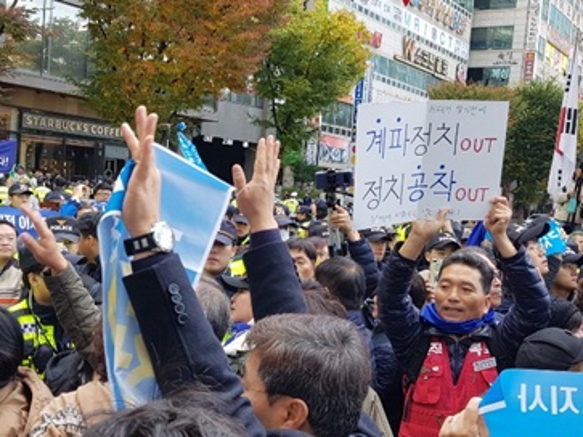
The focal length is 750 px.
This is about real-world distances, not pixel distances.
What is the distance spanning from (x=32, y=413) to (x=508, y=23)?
179ft

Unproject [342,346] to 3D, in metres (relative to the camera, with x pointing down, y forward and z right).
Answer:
(0.31, 1.84, 0.13)

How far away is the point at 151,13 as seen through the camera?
21.8 metres

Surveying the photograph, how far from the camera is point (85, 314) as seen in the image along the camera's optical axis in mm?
3036

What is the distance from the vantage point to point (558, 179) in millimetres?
6474

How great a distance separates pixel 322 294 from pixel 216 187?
5.77 feet

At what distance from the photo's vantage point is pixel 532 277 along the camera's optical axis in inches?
134

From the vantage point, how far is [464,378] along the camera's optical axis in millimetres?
3246

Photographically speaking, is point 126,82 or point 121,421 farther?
point 126,82

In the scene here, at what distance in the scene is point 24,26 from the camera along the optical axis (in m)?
19.2

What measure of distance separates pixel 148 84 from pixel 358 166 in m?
19.4

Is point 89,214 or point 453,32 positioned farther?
point 453,32

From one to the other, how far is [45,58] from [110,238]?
27.8 meters

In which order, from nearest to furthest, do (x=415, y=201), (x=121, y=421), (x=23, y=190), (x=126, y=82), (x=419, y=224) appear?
(x=121, y=421) → (x=419, y=224) → (x=415, y=201) → (x=23, y=190) → (x=126, y=82)

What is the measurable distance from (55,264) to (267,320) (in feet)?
3.73

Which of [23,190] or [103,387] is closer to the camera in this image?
[103,387]

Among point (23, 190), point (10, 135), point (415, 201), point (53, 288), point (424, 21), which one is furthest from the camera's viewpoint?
point (424, 21)

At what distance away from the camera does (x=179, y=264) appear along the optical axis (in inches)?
62.1

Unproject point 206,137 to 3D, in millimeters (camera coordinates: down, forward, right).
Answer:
(-3851, 35803, -4045)

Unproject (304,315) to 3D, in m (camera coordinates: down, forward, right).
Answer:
(0.24, 1.90, 0.03)

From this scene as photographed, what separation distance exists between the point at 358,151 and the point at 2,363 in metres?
2.26

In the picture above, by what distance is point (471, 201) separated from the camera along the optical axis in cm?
413

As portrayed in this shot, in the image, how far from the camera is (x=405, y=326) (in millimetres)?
3454
